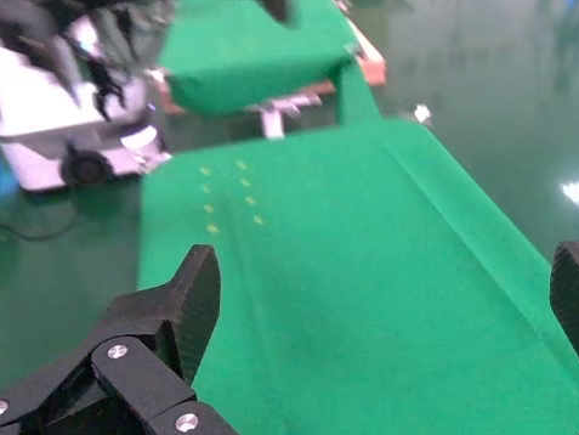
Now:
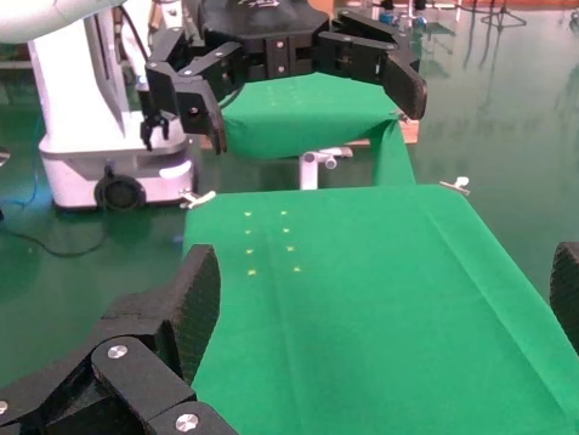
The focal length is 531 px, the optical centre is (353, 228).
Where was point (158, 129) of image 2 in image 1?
[113, 98]
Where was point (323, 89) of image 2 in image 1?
[273, 32]
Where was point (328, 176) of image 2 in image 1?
[295, 124]
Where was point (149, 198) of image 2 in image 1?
[117, 170]
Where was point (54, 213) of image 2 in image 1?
[22, 197]
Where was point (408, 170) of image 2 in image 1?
[371, 105]
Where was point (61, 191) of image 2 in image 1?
[25, 174]
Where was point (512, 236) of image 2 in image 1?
[490, 165]
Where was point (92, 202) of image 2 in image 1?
[59, 181]
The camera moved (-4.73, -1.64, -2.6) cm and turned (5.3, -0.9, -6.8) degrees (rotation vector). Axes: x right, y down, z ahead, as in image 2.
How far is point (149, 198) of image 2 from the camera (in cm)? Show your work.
Same point in image 1: (117, 170)
Lens distortion: small
Corrected for the turn = (117, 170) rotated by (-5.3, 0.9, 6.8) degrees = (134, 193)
Disparity in x = 134 - 149 = -15 px
Pixels from centre = 134 - 353 = -219 px
Depth = (focal length * move right - pixels from centre * move ahead) / disparity = (531 * (-4.73) - (-219) * (-2.6)) / (-15) = (-2511.63 - 569.4) / (-15) = -3081.03 / (-15) = 205.4 cm
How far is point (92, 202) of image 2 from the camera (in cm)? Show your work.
Same point in image 1: (59, 181)
Lens distortion: small
Corrected for the turn = (59, 181) rotated by (-5.3, 0.9, 6.8) degrees = (76, 197)
Disparity in x = 76 - 92 = -16 px
Pixels from centre = 76 - 353 = -277 px
Depth = (focal length * move right - pixels from centre * move ahead) / disparity = (531 * (-4.73) - (-277) * (-2.6)) / (-16) = (-2511.63 - 720.2) / (-16) = -3231.83 / (-16) = 202.0 cm
